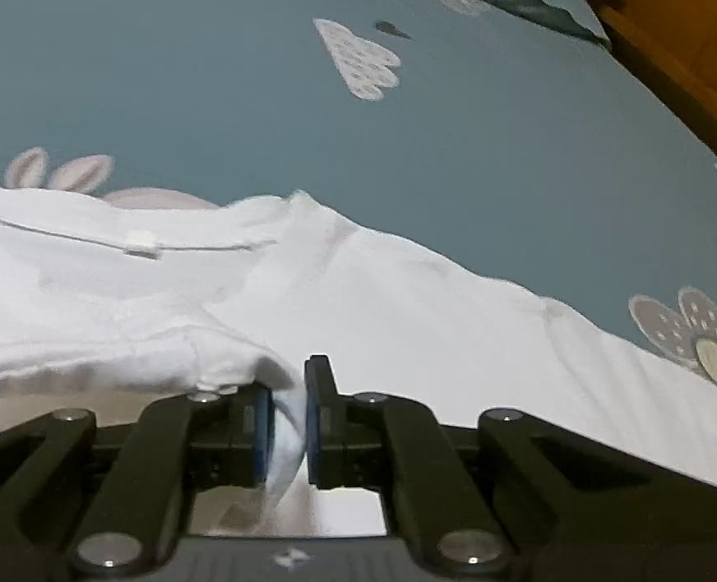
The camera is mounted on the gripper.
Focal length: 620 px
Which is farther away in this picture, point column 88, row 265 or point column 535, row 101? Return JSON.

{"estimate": "point column 535, row 101"}

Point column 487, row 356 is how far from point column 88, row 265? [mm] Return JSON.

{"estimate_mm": 187}

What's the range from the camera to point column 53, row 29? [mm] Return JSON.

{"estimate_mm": 357}

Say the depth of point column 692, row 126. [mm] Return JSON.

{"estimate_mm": 735}

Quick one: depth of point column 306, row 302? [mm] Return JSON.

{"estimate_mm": 271}

